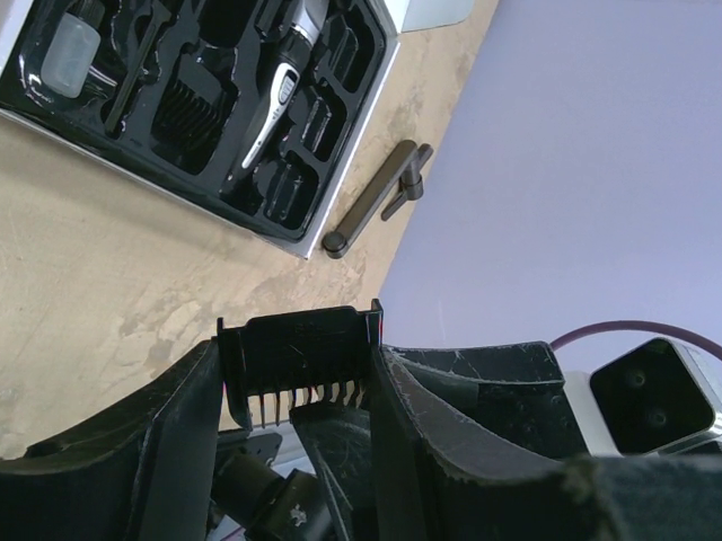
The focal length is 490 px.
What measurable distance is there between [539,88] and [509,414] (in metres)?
0.673

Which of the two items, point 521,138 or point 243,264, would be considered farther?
point 521,138

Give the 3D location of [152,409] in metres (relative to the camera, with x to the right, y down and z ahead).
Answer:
(-0.039, 0.026, 0.087)

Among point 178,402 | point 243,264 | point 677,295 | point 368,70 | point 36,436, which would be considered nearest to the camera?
point 178,402

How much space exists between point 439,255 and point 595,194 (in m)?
0.230

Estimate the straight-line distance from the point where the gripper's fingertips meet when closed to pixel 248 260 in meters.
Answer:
0.311

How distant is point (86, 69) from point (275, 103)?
0.452 feet

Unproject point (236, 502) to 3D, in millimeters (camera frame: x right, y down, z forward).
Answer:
(-124, 230, 469)

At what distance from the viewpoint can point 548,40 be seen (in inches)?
30.05

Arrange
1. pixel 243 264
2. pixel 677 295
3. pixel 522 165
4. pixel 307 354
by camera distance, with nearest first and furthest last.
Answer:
pixel 307 354
pixel 243 264
pixel 677 295
pixel 522 165

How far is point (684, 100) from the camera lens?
678 mm

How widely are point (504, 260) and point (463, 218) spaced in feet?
0.302

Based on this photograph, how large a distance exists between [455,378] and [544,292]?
55.0 cm

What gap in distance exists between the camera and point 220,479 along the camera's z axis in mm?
481

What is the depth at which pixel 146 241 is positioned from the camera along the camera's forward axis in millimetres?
333

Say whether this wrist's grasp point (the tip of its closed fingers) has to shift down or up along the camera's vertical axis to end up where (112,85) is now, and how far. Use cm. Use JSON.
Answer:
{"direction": "up", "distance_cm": 11.3}

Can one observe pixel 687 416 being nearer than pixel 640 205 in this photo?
Yes

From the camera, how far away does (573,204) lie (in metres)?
0.706

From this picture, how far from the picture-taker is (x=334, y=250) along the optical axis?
1.770 feet

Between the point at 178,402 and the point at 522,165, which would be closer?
the point at 178,402

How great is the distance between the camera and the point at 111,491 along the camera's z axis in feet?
0.198

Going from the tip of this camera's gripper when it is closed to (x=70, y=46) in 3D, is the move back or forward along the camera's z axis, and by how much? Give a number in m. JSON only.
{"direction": "forward", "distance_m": 0.049}

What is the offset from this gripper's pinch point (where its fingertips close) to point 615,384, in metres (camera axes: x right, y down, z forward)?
(0.133, 0.026, 0.077)

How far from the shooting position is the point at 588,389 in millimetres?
229

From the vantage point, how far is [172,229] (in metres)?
0.350

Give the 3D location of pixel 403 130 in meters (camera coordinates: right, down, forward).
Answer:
(0.053, -0.181, 0.633)

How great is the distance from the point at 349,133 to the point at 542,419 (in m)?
0.282
